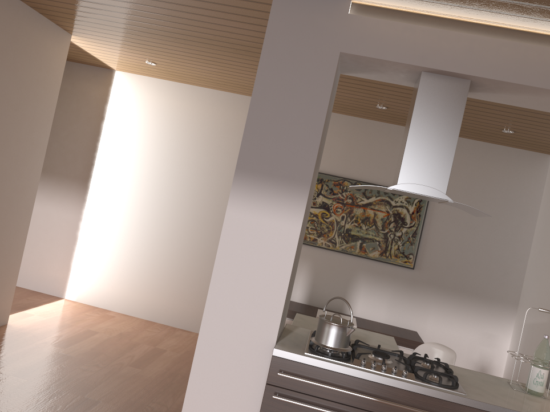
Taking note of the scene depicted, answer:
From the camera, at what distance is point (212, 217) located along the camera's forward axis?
5.65 meters

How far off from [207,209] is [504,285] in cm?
325

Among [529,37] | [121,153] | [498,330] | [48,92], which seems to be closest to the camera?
[529,37]

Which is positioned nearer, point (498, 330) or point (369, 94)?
point (369, 94)

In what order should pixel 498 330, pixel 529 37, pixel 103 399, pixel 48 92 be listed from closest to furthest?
pixel 529 37 → pixel 103 399 → pixel 48 92 → pixel 498 330

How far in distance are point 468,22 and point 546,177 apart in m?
3.30

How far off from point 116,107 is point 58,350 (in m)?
2.82

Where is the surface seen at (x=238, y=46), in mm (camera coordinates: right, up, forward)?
(-278, 1207, 3812)

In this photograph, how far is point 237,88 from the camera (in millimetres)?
5322

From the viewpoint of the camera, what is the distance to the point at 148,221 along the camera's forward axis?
5.74 m

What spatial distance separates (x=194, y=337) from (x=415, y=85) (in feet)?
12.4

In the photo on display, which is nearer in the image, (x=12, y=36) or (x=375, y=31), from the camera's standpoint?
(x=375, y=31)

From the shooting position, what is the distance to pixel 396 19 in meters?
2.56

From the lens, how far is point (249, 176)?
2613 millimetres

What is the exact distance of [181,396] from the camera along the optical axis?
389cm

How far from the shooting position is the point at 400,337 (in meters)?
4.83

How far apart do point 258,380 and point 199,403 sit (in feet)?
1.10

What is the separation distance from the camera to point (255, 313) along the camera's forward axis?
259cm

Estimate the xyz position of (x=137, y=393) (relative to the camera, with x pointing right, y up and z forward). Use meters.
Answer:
(-1.02, -1.39, 3.78)

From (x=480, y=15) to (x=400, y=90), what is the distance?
163 centimetres

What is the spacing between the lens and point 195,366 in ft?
8.63

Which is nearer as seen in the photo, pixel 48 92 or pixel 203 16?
pixel 203 16

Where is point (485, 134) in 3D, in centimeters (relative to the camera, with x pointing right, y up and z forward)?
(206, 70, 493)
